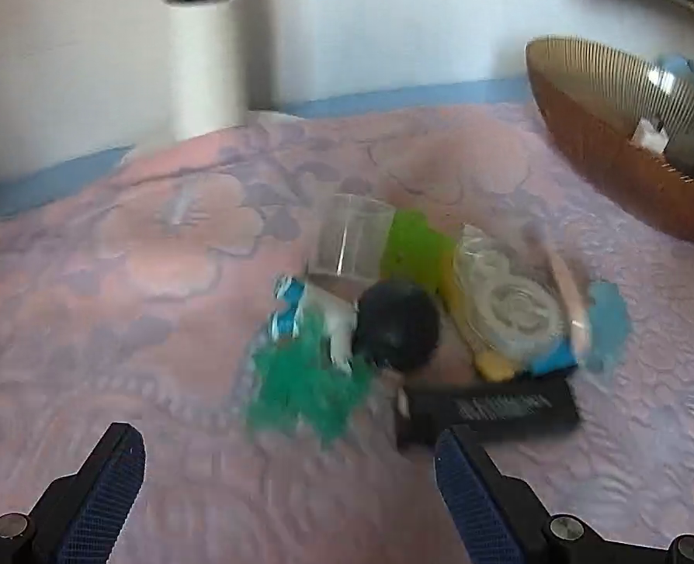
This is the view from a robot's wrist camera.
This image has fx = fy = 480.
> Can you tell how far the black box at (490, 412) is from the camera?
18.1 cm
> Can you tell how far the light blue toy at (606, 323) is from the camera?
20.6 cm
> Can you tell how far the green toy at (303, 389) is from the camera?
18.0 cm
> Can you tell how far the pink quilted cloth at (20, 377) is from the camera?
17.6 cm
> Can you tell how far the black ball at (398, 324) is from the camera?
18.3 cm
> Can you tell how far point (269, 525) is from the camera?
15.2 cm
